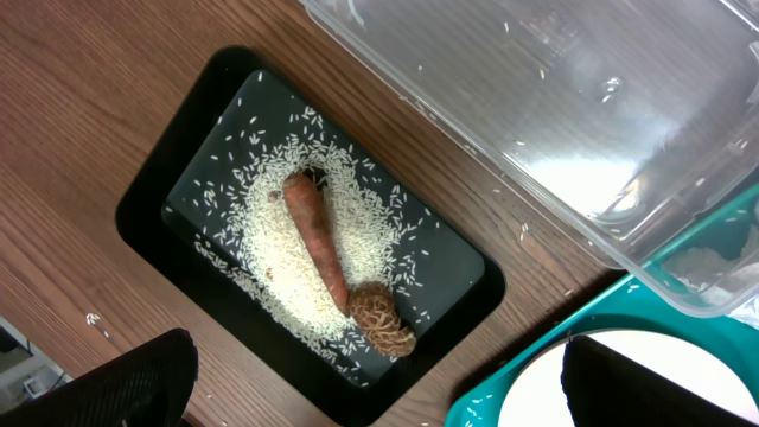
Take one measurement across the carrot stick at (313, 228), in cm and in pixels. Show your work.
Real size ≈ 12.3 cm
Opposite edges: (293, 174), (346, 314)
Apparent size = sqrt((346 - 293)^2 + (314 - 174)^2) = 150 px
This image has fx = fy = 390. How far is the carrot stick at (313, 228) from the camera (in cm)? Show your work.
Distance from the camera = focal length * real size / apparent size = 390 * 12.3 / 150 = 32.0 cm
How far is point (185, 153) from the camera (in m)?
0.325
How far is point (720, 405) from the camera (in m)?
0.289
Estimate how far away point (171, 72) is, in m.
0.316
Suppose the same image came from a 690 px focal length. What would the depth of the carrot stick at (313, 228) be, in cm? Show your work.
Distance from the camera = focal length * real size / apparent size = 690 * 12.3 / 150 = 56.6 cm
